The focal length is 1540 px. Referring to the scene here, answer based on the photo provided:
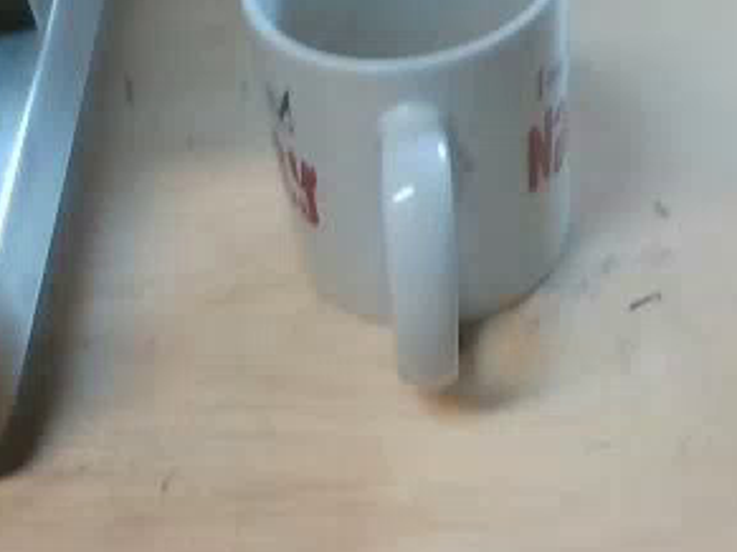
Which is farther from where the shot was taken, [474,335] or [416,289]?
[474,335]

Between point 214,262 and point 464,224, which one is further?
point 214,262

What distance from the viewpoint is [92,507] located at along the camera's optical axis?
1.319ft

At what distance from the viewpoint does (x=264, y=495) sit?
1.309 feet

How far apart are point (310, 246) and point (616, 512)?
0.112 meters

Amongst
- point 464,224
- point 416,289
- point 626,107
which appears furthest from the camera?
point 626,107

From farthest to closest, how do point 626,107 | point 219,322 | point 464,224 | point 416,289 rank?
point 626,107
point 219,322
point 464,224
point 416,289

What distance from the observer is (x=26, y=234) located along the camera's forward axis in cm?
42.4

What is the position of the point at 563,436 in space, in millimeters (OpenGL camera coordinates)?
(51, -42, -402)

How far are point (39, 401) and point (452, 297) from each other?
12.8 cm

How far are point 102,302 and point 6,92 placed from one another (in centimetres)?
6.6

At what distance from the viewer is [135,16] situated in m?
0.548

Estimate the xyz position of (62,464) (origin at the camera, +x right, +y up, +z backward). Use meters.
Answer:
(-0.083, -0.051, -0.413)

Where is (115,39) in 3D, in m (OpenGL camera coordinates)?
(-0.088, 0.082, -0.541)

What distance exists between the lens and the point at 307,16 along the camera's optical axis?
1.392 feet

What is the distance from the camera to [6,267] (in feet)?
1.330

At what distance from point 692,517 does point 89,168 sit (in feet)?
0.737

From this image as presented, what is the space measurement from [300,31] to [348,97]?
0.181ft

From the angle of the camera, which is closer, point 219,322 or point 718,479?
point 718,479

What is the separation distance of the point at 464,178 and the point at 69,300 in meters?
0.134

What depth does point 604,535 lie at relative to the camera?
38.1 centimetres

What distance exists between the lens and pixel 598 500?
38.8cm

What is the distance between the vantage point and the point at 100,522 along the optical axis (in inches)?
15.69
